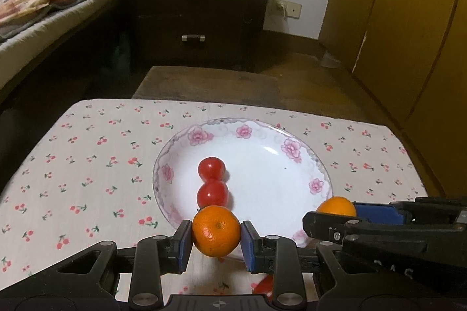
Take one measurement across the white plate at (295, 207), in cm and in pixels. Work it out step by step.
Real size ≈ 18.7 cm
Opposite edges: (155, 165), (332, 191)
Apparent size = √((332 − 155)² + (191 − 165)²) = 179 px
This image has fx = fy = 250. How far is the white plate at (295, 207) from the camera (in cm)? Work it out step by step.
Distance from the camera = focal length × real size / apparent size = 250 × 18.7 / 179 = 26.1 cm
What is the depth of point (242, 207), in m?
0.256
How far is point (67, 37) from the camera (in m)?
0.436
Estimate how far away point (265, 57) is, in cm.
121.1
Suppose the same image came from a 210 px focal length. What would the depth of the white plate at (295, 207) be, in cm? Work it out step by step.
Distance from the camera = focal length × real size / apparent size = 210 × 18.7 / 179 = 21.9 cm
